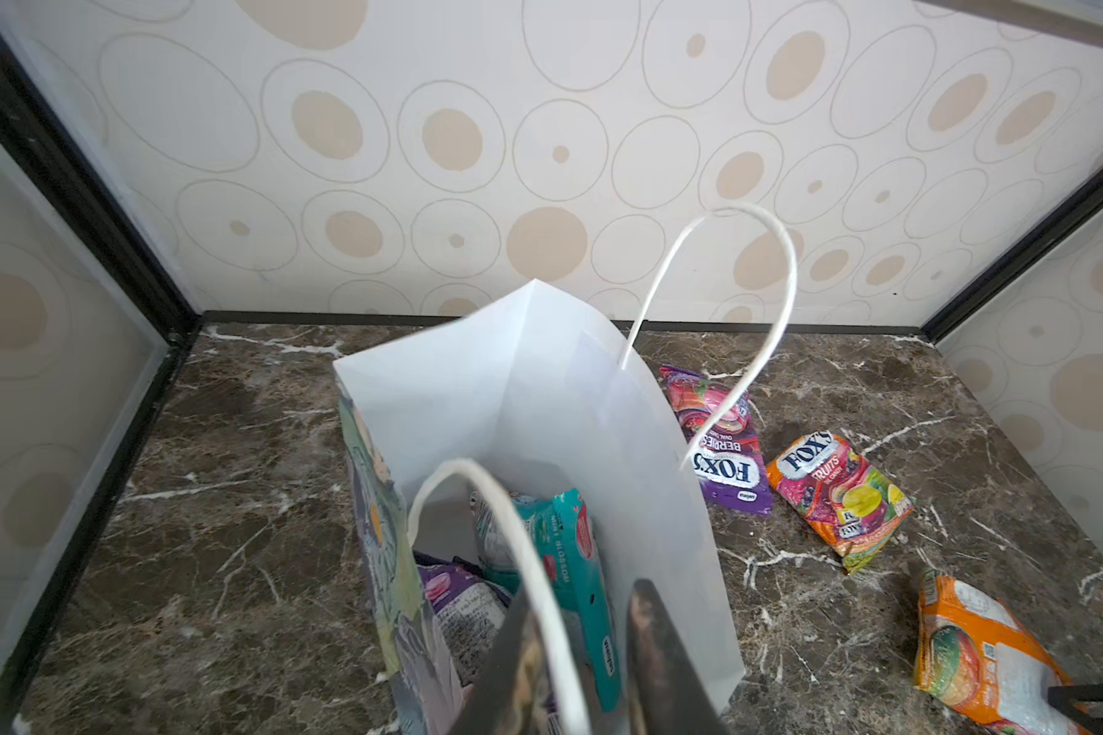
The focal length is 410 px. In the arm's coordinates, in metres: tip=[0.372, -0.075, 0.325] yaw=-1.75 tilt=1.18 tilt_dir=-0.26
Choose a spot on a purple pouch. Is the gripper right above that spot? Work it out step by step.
Purple pouch: pixel (728, 457)
Going straight down, the gripper lands at: (510, 700)
Gap right in the picture: about 0.222 m
Gap up in the picture: about 0.208 m
Picture right, in the arm's axes = (cos(yaw), sin(yaw)) = (cos(-1.75), sin(-1.75)) = (-0.178, -0.984)
Picture up, in the arm's axes = (-sin(yaw), cos(yaw)) = (0.984, -0.178)
Move = gap right * picture right + gap up * picture up = 0.222 * (-0.178, -0.984) + 0.208 * (0.984, -0.178) = (0.165, -0.255) m
Target = tip + move = (0.372, -0.075) + (0.165, -0.255) = (0.537, -0.330) m
Length of the move = sqrt(0.165^2 + (-0.255)^2) = 0.304 m
Lined up (within 0.02 m)? 0.304 >= 0.02, so no
